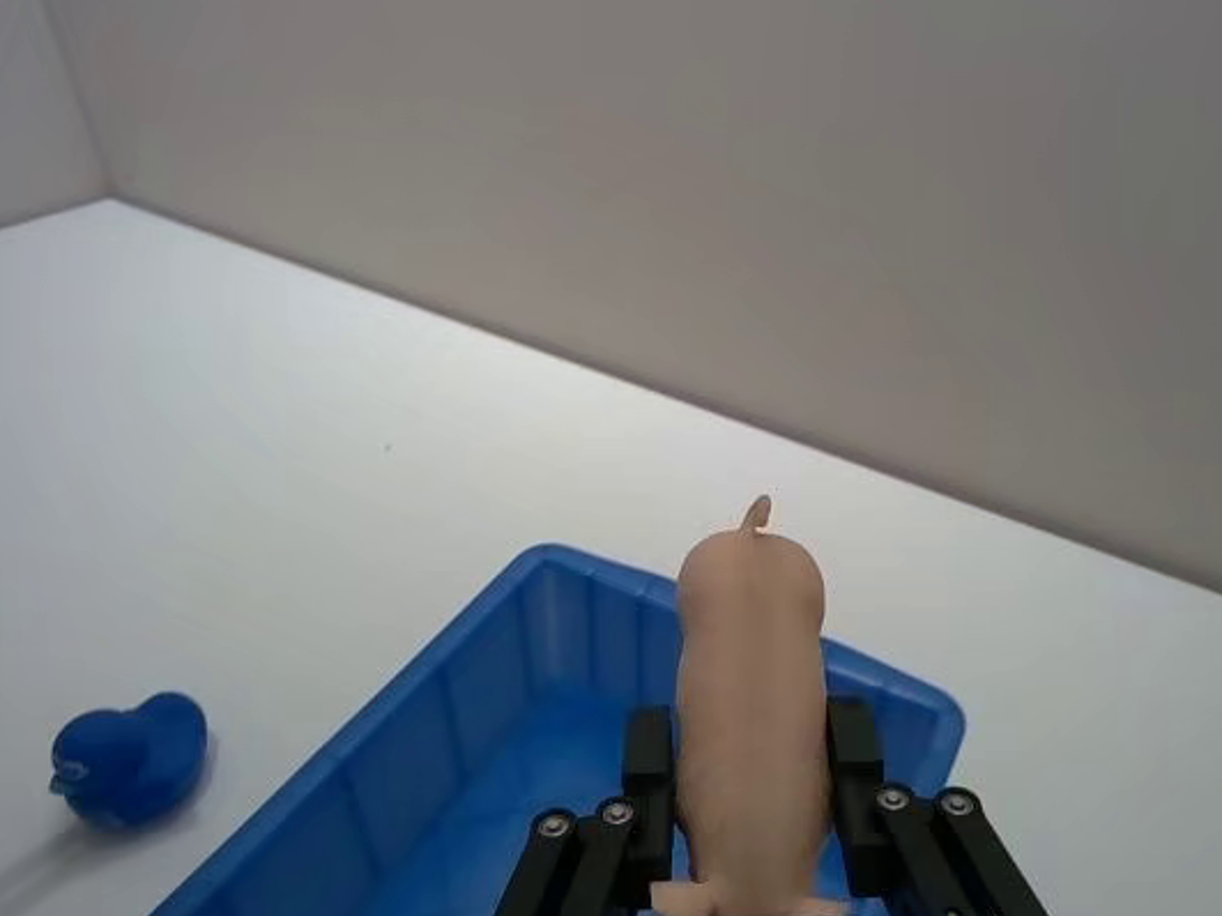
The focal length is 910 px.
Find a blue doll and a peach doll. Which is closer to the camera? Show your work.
Blue doll: at (132, 760), depth ≈ 31.6 cm
Peach doll: at (746, 638), depth ≈ 16.6 cm
Comparison: 16.6 < 31.6
Closer to the camera: peach doll
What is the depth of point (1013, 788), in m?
0.366
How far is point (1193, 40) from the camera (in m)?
0.356
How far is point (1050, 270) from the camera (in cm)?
42.9
